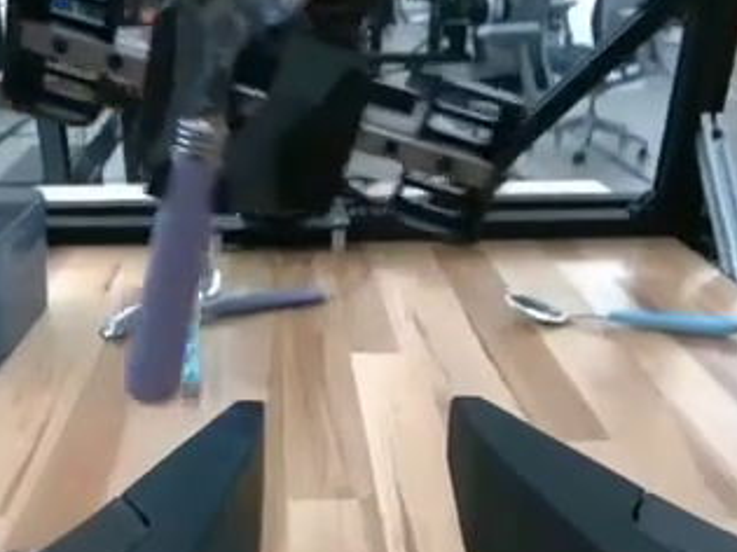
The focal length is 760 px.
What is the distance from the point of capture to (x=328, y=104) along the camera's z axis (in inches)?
9.48

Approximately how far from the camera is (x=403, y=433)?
1.358 ft

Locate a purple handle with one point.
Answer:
[171,274]

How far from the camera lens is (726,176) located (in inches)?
25.92

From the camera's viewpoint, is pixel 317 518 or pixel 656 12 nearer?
pixel 317 518

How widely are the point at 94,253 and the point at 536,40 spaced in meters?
2.269

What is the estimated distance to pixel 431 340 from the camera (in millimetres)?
514

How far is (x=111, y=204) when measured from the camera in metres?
0.698

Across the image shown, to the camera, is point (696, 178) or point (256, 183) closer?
point (256, 183)

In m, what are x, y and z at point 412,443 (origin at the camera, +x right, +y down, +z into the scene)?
(0.023, 0.089, 0.405)

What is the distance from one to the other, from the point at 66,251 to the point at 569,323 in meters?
0.417

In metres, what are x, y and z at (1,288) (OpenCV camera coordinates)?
(-0.228, 0.008, 0.449)

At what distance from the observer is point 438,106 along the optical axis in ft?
0.880

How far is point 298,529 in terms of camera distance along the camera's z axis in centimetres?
34.0

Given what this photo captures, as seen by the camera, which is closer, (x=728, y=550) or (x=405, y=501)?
(x=728, y=550)

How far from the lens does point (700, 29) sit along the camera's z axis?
25.16 inches

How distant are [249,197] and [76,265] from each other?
1.432 ft

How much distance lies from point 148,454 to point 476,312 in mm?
265
